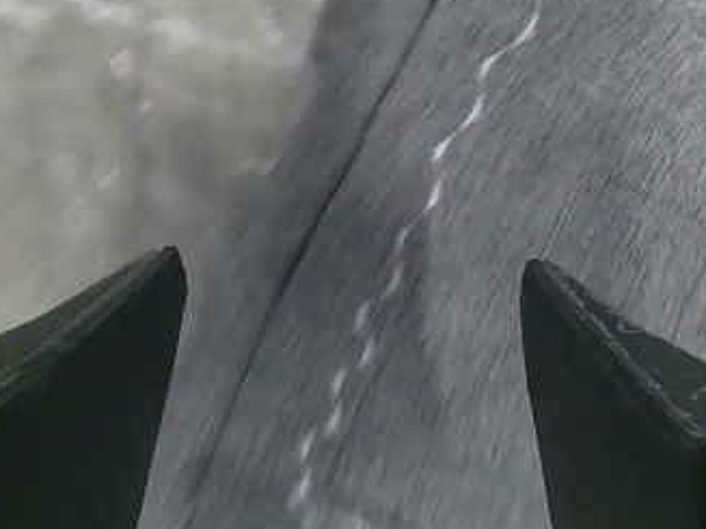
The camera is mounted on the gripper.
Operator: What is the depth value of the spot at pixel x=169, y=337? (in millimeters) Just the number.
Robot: 147
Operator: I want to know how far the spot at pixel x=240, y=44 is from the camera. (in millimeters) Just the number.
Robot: 202
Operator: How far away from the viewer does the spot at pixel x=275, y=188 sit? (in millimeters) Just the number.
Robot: 204
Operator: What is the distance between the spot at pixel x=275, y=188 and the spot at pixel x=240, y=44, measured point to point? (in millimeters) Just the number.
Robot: 36
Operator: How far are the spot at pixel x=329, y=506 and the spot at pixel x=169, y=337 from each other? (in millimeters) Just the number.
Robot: 79
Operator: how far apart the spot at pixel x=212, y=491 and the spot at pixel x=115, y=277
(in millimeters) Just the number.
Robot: 89
